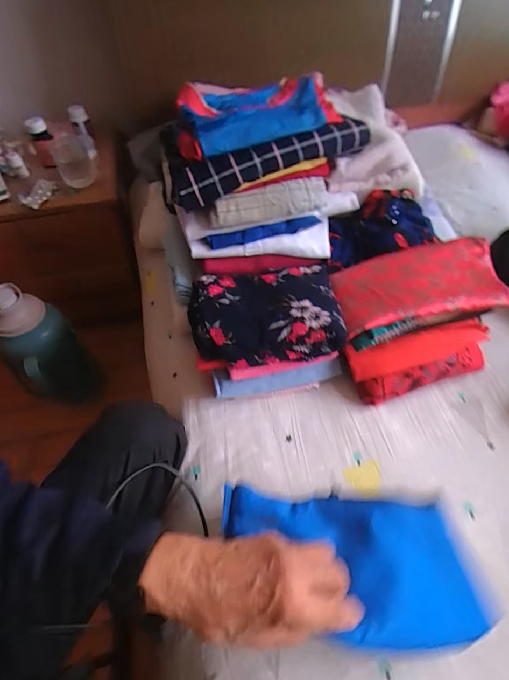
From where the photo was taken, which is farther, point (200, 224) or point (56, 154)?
point (56, 154)

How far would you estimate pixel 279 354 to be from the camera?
533 millimetres

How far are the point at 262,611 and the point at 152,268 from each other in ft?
2.15

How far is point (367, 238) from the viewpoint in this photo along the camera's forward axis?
26.31 inches

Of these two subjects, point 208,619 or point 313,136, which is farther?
point 313,136

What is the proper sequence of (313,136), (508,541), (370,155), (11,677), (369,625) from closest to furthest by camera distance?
(369,625)
(11,677)
(508,541)
(313,136)
(370,155)

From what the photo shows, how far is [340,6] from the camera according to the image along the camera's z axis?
0.61 m

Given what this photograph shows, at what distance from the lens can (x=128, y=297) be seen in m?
1.06

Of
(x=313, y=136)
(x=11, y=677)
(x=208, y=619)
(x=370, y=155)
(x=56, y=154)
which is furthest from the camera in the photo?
(x=56, y=154)

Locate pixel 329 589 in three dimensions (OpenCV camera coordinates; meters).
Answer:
(0.060, 0.199, 0.287)

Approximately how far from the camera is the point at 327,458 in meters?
0.53

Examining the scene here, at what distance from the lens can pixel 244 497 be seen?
1.432ft

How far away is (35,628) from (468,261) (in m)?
0.76

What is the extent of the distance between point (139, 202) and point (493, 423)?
32.38 inches

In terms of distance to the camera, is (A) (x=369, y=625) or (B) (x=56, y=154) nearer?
(A) (x=369, y=625)

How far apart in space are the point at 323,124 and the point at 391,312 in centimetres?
31.2

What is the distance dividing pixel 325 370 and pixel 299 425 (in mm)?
98

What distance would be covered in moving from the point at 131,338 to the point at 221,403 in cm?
63.4

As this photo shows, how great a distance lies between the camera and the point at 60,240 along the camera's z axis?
2.821 ft

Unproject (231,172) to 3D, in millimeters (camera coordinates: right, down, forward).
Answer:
(-36, -256, 547)

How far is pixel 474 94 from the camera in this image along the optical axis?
1043 millimetres

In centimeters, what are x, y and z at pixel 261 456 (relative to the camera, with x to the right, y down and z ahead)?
(1.0, 17.0, 52.5)

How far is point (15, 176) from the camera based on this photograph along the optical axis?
877 mm
